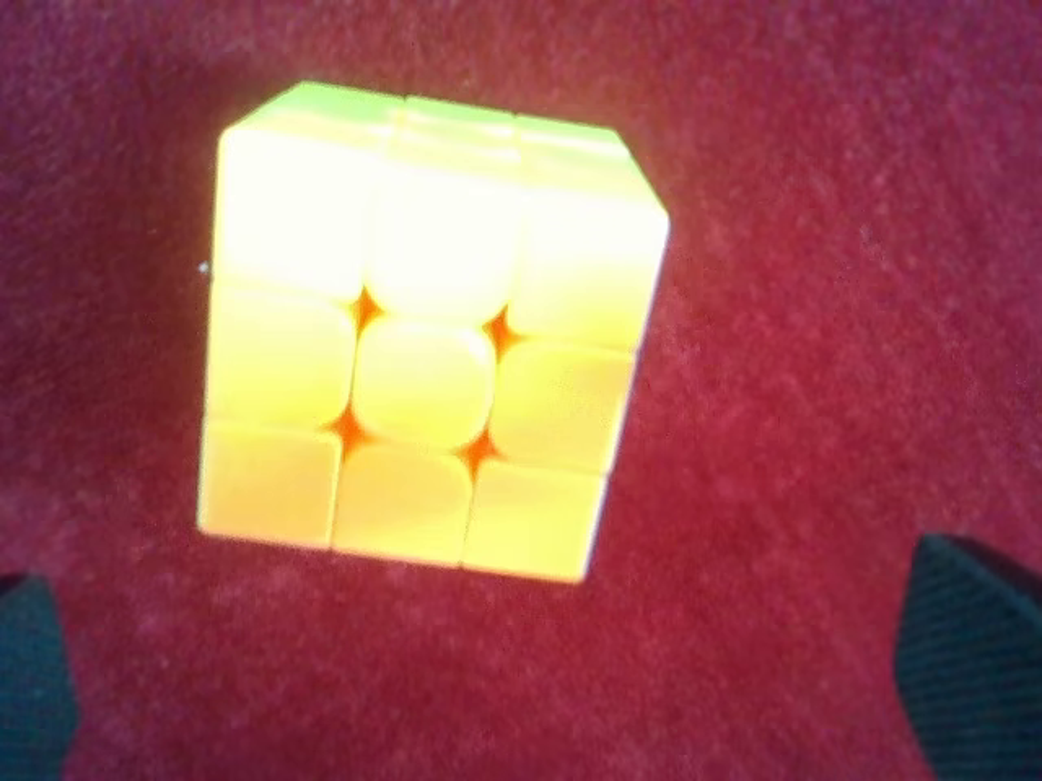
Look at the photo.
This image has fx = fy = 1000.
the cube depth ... 5 inches.
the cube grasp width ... 2 inches.
